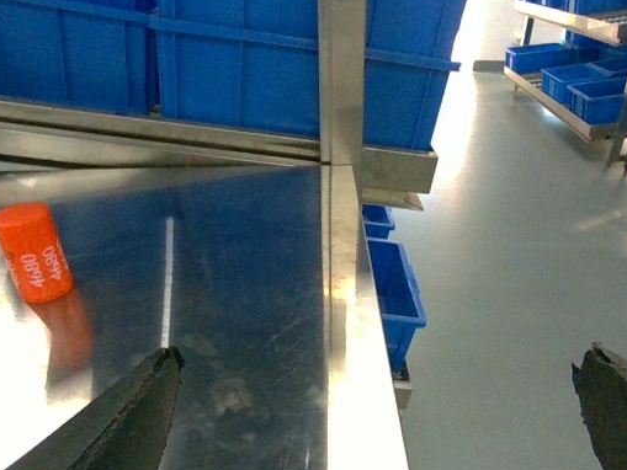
Question: What's the spatial distance between pixel (33, 79) and the capacitor at pixel (33, 254) (m)?
Answer: 0.532 m

Question: ok so pixel (33, 79) and pixel (186, 350), which one is further away from the camera in this shot
Answer: pixel (33, 79)

Question: What's the camera's distance to pixel (95, 19) (m)?
Answer: 0.797 m

Question: How much farther from the viewer is pixel (65, 287) than pixel (4, 400) (m)?
Answer: 0.117 m

Question: dist pixel (400, 354) to pixel (95, 19) (m)?
Answer: 0.877 m

Question: What distance separates the capacitor at pixel (33, 254) from the camera (m)?
Answer: 0.447 m

Question: Would you say pixel (180, 406) sits under 0.5 m away from the camera?
Answer: yes

Question: Say the depth of pixel (400, 354). Use m.
Answer: 1.109 m

